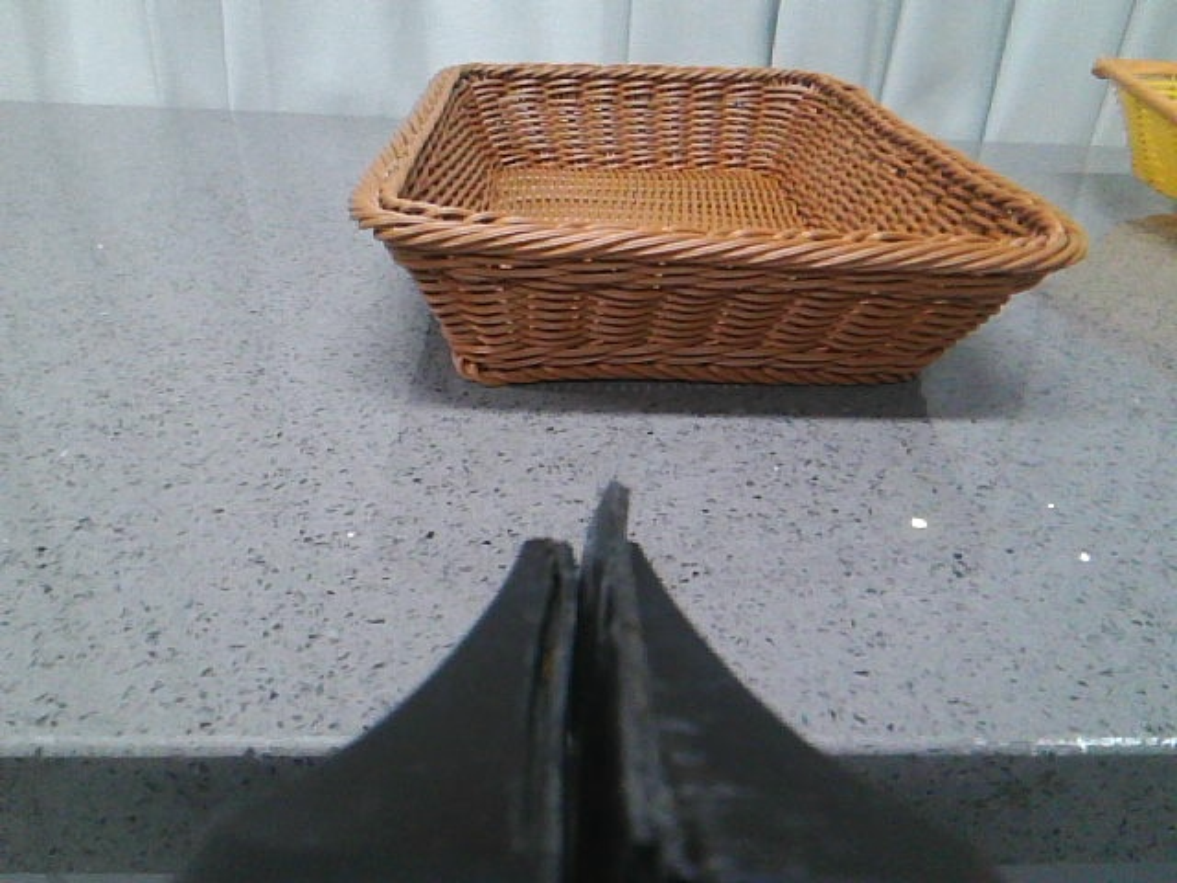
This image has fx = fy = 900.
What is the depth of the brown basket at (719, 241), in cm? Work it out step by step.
Actual size: about 23.2 cm
Opposite edges: (359, 224), (1076, 224)
Size in the image = 1076 - 359 = 717 px
Depth = focal length * actual size / size in the image = 900 * 23.2 / 717 = 29.1 cm
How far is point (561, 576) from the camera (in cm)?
10.9
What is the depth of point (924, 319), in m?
0.301
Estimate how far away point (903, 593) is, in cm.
23.2
